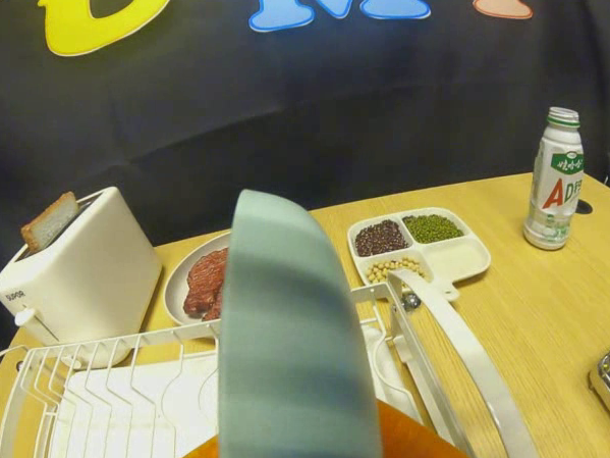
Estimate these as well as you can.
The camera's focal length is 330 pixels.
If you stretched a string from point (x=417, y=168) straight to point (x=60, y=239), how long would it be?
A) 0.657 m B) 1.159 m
A
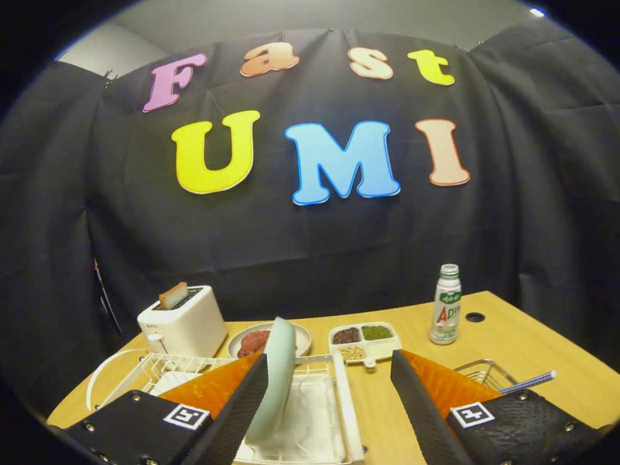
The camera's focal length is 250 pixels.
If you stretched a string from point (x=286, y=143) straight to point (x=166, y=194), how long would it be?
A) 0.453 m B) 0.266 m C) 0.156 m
A
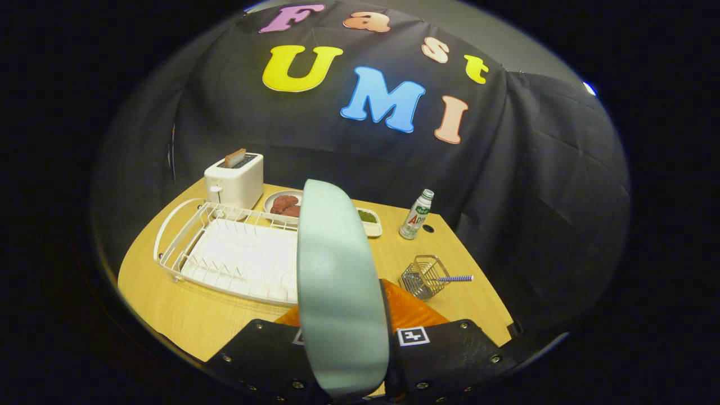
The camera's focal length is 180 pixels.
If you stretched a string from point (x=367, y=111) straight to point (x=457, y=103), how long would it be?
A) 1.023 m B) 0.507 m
B
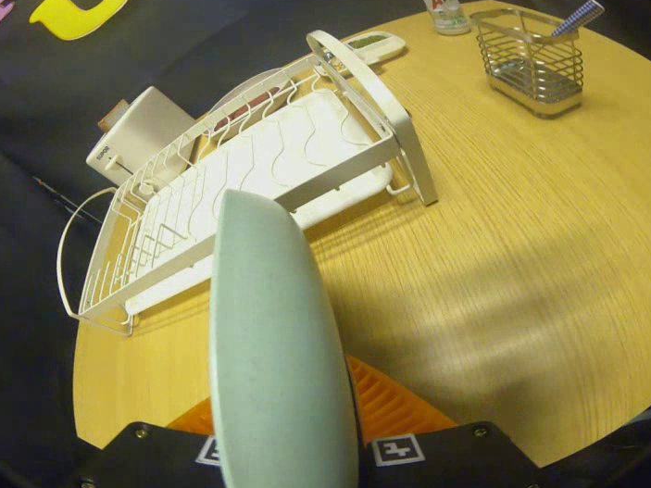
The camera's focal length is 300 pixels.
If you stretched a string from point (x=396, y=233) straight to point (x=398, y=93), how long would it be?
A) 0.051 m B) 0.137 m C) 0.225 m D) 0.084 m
C
